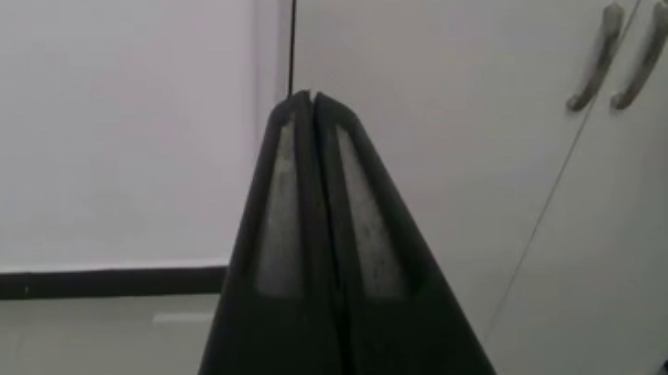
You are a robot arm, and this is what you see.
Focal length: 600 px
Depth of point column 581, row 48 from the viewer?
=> Approximately 416 mm.
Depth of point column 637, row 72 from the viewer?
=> Approximately 426 mm.
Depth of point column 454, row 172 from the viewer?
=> Approximately 478 mm.
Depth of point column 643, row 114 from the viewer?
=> Approximately 473 mm.
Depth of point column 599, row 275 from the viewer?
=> Approximately 609 mm.
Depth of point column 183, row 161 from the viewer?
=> Approximately 733 mm.
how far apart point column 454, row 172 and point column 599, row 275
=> Approximately 226 mm.
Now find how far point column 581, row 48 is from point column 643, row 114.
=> Approximately 95 mm.
